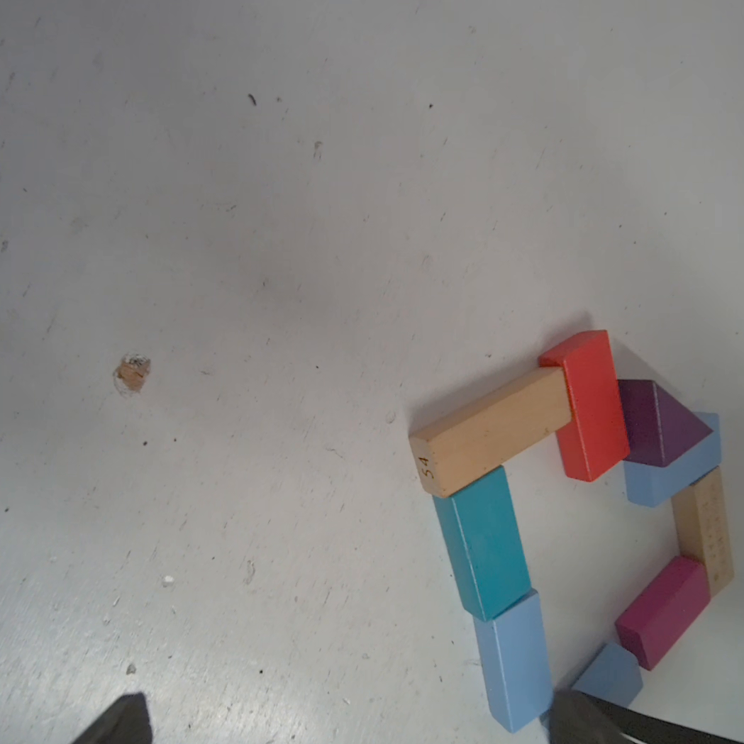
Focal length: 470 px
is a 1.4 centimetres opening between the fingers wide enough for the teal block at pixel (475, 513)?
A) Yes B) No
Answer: B
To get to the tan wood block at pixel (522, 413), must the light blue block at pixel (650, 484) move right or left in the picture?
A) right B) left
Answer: B
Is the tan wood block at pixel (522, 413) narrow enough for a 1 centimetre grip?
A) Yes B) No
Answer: B
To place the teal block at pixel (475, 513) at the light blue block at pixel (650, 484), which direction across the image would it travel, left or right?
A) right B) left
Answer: A
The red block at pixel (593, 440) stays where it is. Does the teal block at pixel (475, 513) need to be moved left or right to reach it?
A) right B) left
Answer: A
